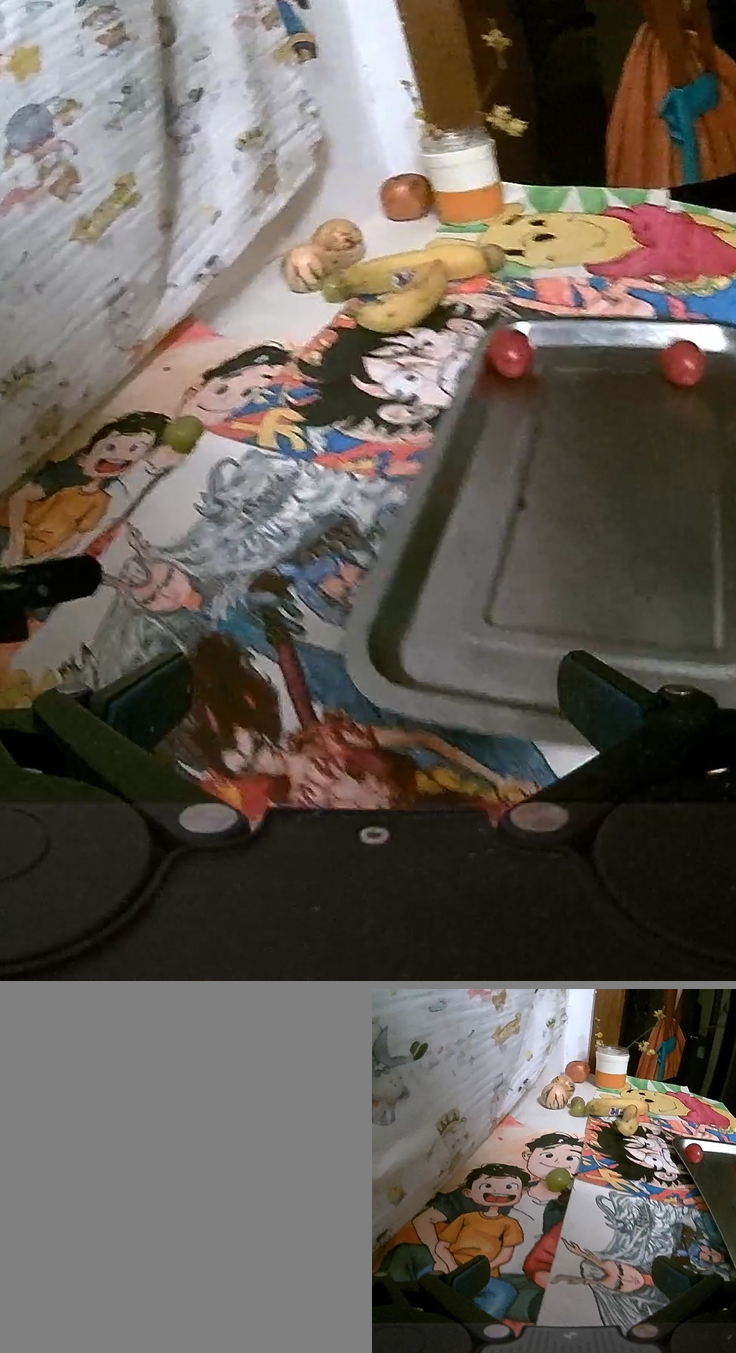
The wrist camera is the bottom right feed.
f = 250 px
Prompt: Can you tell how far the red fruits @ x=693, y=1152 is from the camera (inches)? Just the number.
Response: 14.1

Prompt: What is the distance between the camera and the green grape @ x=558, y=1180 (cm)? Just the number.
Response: 27.9

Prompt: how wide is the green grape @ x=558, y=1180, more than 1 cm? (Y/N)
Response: Y

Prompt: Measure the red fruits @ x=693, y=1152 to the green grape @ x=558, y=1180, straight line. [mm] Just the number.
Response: 224

